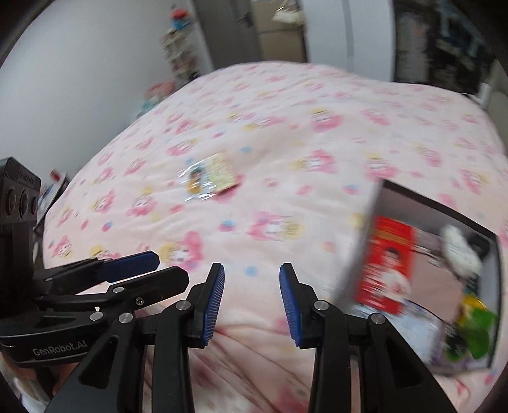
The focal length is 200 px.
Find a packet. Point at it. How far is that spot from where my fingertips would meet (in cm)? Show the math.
Where the fingertips would meet: pixel (253, 270), depth ≈ 12.9 cm
Packet: pixel (211, 178), depth ≈ 43.2 cm
Ahead = object depth − fingertip depth = 43.2 − 12.9 = 30.3 cm
Right of the fingertips ≈ -9.2 cm
Down from the fingertips ≈ -12.3 cm
Total distance = √(ahead² + right² + down²) = √(30.3² + (-9.2)² + (-12.3)²) = 34.0 cm
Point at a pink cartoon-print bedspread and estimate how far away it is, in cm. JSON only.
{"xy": [286, 133], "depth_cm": 45.4}
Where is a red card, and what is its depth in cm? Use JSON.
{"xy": [386, 264], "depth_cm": 21.8}
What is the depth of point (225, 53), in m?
1.969
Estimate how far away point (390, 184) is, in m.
0.241
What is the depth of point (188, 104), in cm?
76.0
